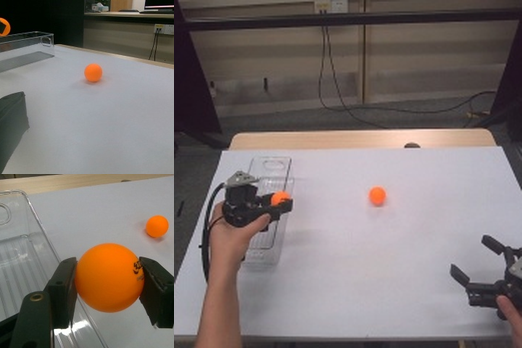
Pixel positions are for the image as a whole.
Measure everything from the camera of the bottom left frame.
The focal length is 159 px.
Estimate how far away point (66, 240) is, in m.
0.26
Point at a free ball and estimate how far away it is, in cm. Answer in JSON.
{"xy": [156, 226], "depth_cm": 28.2}
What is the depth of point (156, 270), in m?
0.08
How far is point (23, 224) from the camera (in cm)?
23.0
